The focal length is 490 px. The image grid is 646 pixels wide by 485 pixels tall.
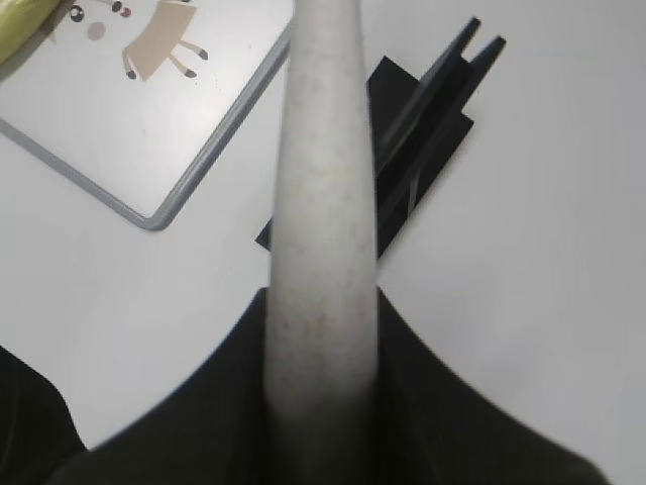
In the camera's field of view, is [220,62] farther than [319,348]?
Yes

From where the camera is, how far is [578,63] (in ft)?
1.136

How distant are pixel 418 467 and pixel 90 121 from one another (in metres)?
0.338

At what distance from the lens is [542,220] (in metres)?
0.350

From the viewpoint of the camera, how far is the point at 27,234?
0.338m

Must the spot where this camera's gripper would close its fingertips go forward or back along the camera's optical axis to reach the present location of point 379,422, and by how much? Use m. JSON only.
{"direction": "back", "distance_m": 0.037}

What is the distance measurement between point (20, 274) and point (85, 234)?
0.166ft

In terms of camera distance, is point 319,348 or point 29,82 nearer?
point 319,348

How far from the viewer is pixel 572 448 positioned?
1.171 ft

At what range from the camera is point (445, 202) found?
1.142 feet

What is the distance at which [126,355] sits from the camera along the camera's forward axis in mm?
343

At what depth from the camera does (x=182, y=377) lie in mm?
345

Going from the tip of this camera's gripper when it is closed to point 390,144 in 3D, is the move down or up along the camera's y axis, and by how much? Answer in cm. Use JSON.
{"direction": "up", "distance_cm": 6.1}

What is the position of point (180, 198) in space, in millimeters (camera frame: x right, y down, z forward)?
(-99, -17, 338)

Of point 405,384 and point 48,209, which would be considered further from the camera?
point 48,209

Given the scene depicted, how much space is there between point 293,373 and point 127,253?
0.955 ft

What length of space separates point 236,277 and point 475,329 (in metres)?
0.173

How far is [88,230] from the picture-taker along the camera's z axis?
339 millimetres

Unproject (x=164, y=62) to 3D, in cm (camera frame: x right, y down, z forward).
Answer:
(-10.8, -10.8, 33.4)

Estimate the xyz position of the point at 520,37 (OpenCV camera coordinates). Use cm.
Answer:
(13.5, -12.8, 34.5)

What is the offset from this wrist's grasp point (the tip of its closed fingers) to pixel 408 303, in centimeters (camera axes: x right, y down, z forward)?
(6.0, 3.1, 22.9)

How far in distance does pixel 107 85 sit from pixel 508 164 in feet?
0.913

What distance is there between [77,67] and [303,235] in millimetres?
315

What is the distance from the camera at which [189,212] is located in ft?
1.125

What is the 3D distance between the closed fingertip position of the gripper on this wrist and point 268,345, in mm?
36
